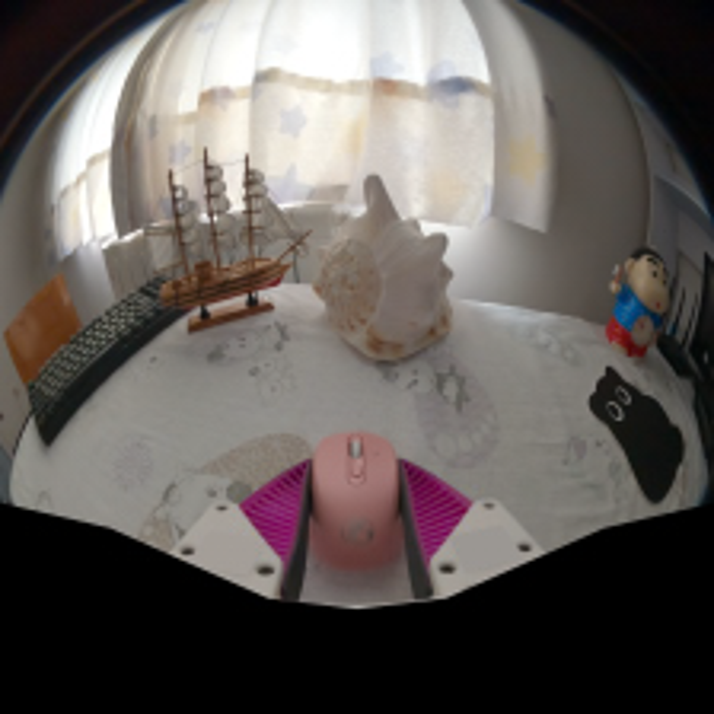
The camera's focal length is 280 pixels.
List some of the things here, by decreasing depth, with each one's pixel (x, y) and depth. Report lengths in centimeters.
- wooden model sailing ship: [250, 275]; 33.8 cm
- white conch shell: [384, 282]; 28.4 cm

